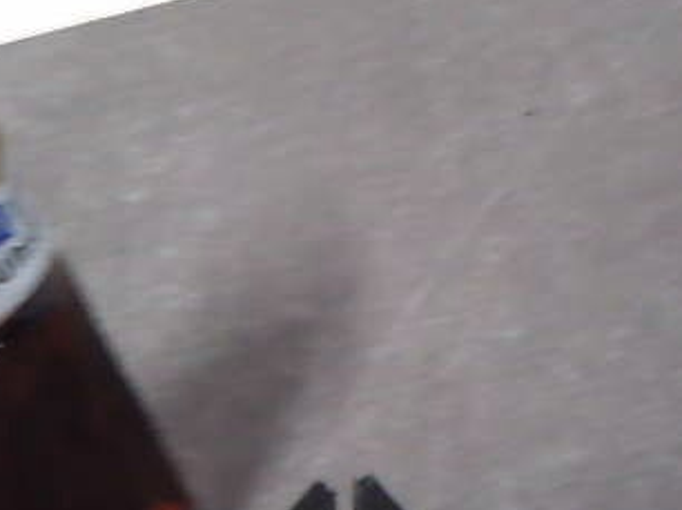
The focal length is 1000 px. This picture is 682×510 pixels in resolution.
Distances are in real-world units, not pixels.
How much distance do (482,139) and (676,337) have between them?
0.15 m

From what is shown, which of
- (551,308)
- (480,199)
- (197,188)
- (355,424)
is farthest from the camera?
(197,188)

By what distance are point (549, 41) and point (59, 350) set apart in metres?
0.34

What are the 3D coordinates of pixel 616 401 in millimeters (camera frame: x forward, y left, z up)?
(284, -78, -42)

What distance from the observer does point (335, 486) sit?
0.28m

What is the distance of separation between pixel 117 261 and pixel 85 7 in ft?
1.05

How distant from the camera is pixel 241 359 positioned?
343 mm

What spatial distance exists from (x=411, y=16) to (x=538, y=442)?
1.088ft

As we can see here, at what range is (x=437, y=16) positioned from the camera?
0.55 m

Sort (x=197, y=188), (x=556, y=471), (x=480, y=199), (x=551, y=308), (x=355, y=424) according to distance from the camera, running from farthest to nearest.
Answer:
1. (x=197, y=188)
2. (x=480, y=199)
3. (x=551, y=308)
4. (x=355, y=424)
5. (x=556, y=471)

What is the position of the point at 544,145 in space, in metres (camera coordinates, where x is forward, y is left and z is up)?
(0.409, -0.083, 0.044)

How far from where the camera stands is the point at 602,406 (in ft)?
0.93

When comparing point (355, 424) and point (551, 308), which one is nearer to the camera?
point (355, 424)

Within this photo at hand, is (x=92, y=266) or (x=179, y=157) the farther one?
(x=179, y=157)

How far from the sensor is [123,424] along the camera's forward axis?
242 millimetres

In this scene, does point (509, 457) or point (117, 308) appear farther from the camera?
point (117, 308)

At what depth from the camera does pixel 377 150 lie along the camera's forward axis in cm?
44.0

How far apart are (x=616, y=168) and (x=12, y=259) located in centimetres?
24.8

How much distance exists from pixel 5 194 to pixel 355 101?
0.30 meters

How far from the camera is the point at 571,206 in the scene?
0.37 metres

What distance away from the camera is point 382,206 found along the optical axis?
1.316 ft

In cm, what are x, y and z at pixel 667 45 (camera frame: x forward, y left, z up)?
(45.4, -14.6, 9.4)

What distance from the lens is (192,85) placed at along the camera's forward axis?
0.55 m
